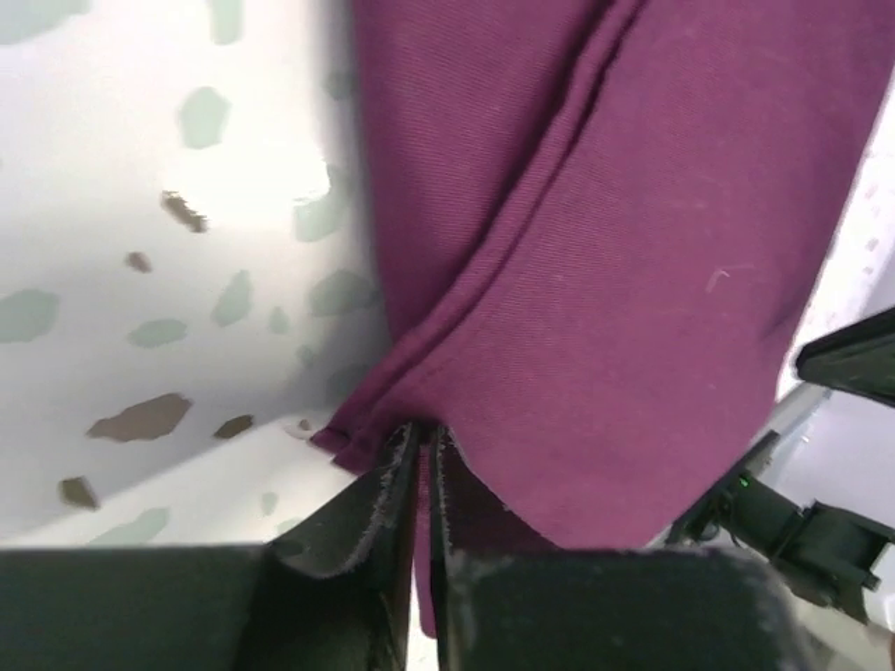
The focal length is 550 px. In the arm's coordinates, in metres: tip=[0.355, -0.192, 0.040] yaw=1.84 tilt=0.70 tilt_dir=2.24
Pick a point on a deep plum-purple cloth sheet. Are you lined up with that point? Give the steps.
Deep plum-purple cloth sheet: at (610, 182)
Where the gripper would land if lowered straight down: (372, 379)
Offset right in the image ≈ 0.064 m
Offset up in the image ≈ 0.055 m
Image right, in the arm's axes = (cos(yaw), sin(yaw)) = (cos(1.84), sin(1.84)) = (-0.266, 0.964)
Image up, in the arm's axes = (-sin(yaw), cos(yaw)) = (-0.964, -0.266)
Move = offset right · image right + offset up · image up = 0.064 · (-0.266, 0.964) + 0.055 · (-0.964, -0.266) = (-0.070, 0.047) m
New position = tip + move = (0.355, -0.192) + (-0.070, 0.047) = (0.285, -0.145) m
Distance to move = √((-0.070)² + 0.047²) = 0.084 m
Lined up (within 0.02 m)? 0.084 ≥ 0.02, so no
